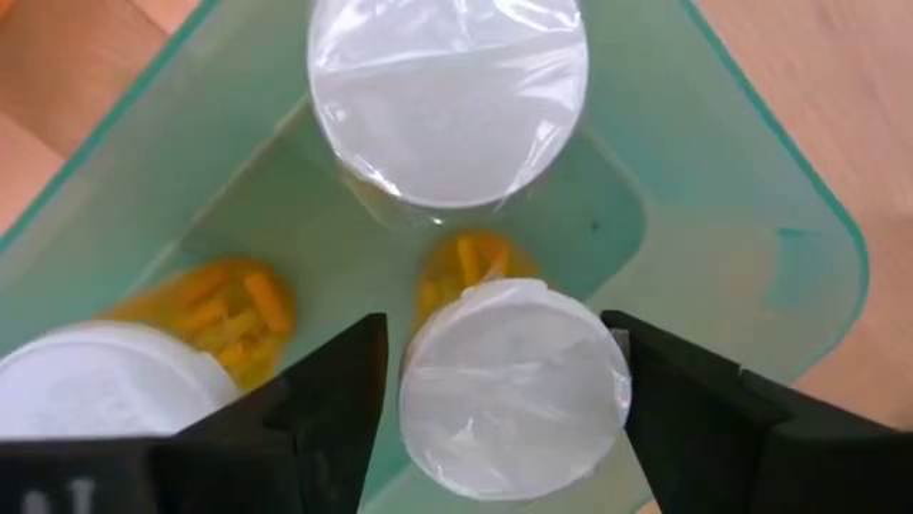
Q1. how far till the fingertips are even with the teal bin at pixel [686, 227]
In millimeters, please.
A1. 56 millimeters

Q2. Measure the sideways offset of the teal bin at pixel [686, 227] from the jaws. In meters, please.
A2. 0.07 meters right

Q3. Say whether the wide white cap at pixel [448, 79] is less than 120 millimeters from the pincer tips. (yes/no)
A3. yes

